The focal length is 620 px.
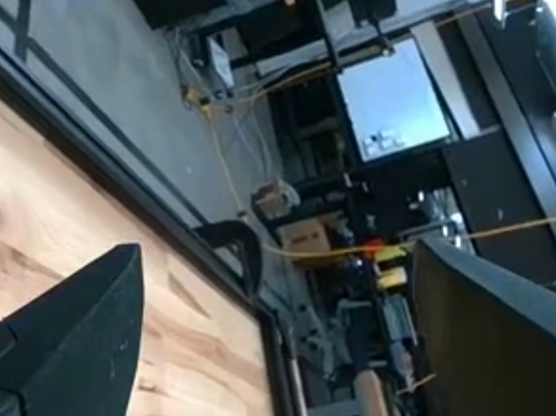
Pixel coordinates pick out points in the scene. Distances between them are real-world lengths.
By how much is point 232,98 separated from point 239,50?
0.377 metres

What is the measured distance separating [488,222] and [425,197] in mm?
545

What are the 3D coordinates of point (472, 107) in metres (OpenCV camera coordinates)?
(1.528, -0.802, 5.005)

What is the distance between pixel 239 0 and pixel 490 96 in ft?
7.943

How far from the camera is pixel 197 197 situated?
3.648 meters

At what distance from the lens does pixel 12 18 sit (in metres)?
2.117

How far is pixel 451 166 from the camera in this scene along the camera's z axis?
494.3 centimetres

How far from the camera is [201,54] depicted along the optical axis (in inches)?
158.64

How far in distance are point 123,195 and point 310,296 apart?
454.1 centimetres

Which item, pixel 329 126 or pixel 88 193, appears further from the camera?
pixel 329 126

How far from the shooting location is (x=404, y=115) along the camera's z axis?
4.690m

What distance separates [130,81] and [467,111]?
2939 millimetres

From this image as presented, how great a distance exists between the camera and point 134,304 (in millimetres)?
94

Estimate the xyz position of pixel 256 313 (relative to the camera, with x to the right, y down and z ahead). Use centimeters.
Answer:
(-3.0, 13.9, 83.3)

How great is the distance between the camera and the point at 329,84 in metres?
4.995

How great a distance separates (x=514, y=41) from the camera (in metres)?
5.084

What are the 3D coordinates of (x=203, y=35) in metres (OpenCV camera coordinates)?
(-0.496, -1.144, 3.999)

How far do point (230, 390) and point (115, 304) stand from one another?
23.79 inches

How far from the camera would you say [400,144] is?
4.651 metres

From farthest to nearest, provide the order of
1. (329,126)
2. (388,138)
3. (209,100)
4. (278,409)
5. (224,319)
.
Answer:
(329,126) > (388,138) > (209,100) > (278,409) > (224,319)

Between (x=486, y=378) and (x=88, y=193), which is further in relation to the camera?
(x=88, y=193)

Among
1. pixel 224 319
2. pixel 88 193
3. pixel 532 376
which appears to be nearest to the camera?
pixel 532 376

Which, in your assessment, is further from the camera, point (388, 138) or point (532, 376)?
point (388, 138)
